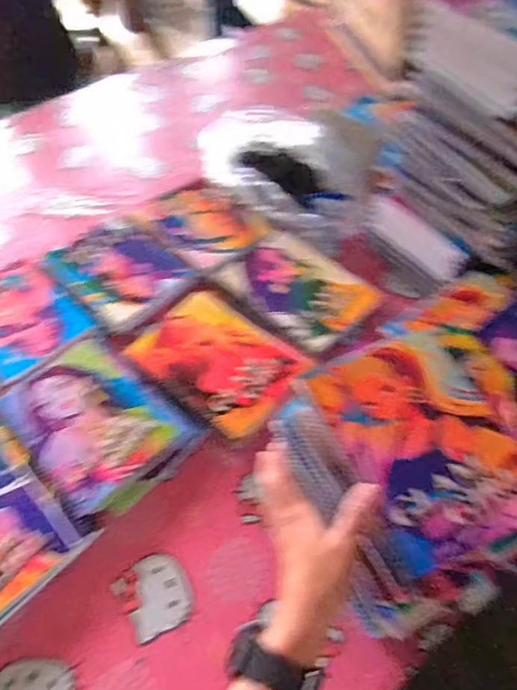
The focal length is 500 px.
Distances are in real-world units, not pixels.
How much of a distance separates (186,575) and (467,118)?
0.611 m

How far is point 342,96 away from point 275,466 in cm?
109.3

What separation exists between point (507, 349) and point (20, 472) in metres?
0.583

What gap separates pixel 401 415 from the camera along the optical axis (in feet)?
1.542

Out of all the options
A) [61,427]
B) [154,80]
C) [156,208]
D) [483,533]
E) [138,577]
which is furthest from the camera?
[154,80]

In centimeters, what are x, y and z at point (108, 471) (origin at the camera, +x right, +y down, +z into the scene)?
(-17.7, 14.8, 57.0)

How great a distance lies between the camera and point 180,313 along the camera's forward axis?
28.32 inches

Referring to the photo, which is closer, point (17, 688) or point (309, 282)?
point (17, 688)

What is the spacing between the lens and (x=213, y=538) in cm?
55.2

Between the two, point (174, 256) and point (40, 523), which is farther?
point (174, 256)

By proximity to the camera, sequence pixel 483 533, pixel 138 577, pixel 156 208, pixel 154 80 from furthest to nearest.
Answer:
pixel 154 80 → pixel 156 208 → pixel 138 577 → pixel 483 533

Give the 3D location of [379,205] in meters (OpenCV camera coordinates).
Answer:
(0.181, -0.210, 0.785)

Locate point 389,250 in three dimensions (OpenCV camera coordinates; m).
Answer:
(0.200, -0.144, 0.799)

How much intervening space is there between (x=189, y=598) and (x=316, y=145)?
77.1cm

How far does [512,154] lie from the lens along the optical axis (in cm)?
58.1

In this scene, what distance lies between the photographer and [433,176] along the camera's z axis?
0.689 m

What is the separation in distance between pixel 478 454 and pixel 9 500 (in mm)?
486

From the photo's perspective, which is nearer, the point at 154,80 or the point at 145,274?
the point at 145,274

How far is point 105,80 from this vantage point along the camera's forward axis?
5.075 ft

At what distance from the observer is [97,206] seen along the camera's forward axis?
900mm

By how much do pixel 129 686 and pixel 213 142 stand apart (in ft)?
2.646

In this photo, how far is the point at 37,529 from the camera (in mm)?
521

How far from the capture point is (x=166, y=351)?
68.2cm
